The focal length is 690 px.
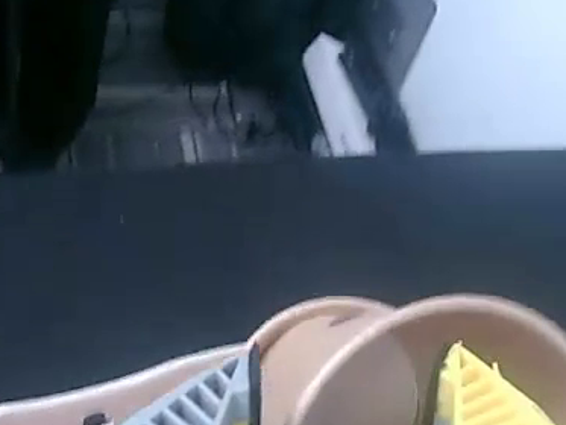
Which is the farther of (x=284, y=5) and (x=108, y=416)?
(x=284, y=5)

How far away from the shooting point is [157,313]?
0.396 m

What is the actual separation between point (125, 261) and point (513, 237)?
263mm

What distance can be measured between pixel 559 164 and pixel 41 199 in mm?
375

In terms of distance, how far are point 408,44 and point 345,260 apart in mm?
835

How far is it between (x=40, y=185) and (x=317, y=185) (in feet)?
0.573

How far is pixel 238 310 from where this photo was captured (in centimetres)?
40.6

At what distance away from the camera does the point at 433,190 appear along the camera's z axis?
48.7 cm

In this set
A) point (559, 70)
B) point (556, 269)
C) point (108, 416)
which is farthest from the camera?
point (559, 70)

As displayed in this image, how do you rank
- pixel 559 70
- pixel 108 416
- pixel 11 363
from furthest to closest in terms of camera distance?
pixel 559 70 > pixel 11 363 > pixel 108 416

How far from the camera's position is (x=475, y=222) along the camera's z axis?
1.567ft

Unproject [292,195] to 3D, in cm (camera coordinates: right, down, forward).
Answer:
(0.6, -1.2, 46.0)

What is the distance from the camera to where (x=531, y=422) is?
0.325ft

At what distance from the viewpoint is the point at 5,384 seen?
360 mm

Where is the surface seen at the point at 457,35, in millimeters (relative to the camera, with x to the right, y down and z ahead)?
(275, -279, 1087)

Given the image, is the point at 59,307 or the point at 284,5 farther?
the point at 284,5

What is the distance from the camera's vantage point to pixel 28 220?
0.417 meters

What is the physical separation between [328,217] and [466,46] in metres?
0.716

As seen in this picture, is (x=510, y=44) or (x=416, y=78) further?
(x=416, y=78)

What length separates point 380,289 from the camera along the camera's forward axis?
0.432 metres

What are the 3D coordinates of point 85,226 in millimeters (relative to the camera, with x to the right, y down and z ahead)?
(-117, 9, 421)

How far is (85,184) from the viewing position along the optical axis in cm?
43.8

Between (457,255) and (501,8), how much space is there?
2.149 ft
